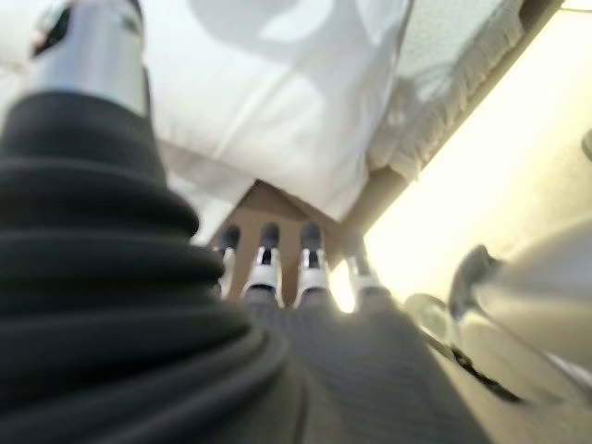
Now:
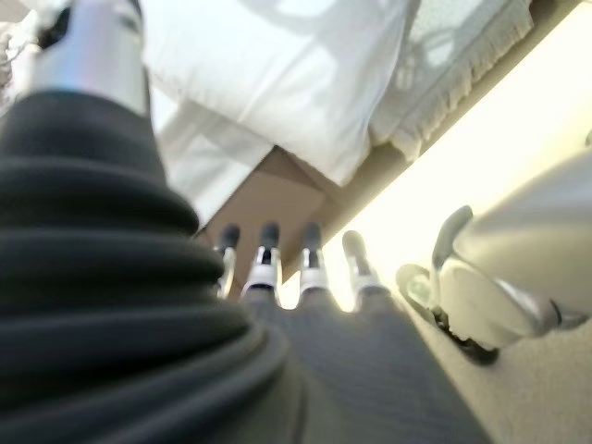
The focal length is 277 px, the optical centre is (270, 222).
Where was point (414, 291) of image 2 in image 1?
[427, 324]
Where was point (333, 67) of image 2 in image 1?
[320, 91]
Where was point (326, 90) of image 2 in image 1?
[315, 117]
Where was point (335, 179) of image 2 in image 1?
[332, 214]
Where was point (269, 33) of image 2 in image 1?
[242, 57]
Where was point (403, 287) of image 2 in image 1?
[415, 320]
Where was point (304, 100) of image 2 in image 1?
[290, 130]
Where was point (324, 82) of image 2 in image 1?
[311, 108]
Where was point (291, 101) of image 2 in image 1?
[275, 132]
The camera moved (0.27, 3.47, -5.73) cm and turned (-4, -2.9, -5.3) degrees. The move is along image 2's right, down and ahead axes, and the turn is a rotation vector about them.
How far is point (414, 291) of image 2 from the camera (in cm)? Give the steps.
In image 1: (427, 324)
Lens distortion: small
Corrected for the turn = (427, 324) rotated by (4, 2.9, 5.3) degrees = (432, 320)
Parallax in y = 320 − 291 = 29 px
Pixels from centre = 320 − 222 = 98 px
Depth = (focal length × move down − pixels from centre × move ahead) / parallax = (277 × 3.47 − 98 × (-5.73)) / 29 = (961.19 − (-561.54)) / 29 = 1522.73 / 29 = 52.5 cm
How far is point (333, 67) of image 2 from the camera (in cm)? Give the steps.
In image 1: (320, 91)
Lens distortion: small
Corrected for the turn = (320, 91) rotated by (4, 2.9, 5.3) degrees = (350, 71)
Parallax in x = 350 − 333 = 17 px
Pixels from centre = 350 − 270 = 80 px
Depth = (focal length × move right − pixels from centre × move ahead) / parallax = (277 × 0.27 − 80 × (-5.73)) / 17 = (74.79 − (-458.4)) / 17 = 533.19 / 17 = 31.4 cm
